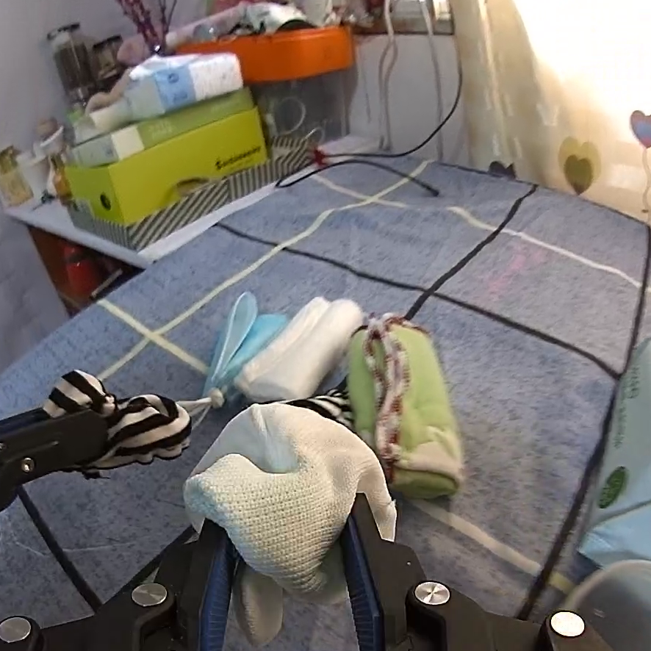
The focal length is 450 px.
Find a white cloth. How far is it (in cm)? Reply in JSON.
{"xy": [279, 480], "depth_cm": 11.0}
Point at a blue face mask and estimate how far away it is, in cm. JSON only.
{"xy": [247, 333], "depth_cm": 30.3}
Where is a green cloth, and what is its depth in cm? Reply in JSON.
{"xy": [430, 443], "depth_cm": 21.5}
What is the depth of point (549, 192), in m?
0.452
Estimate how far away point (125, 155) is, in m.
0.480
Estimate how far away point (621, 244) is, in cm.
36.4
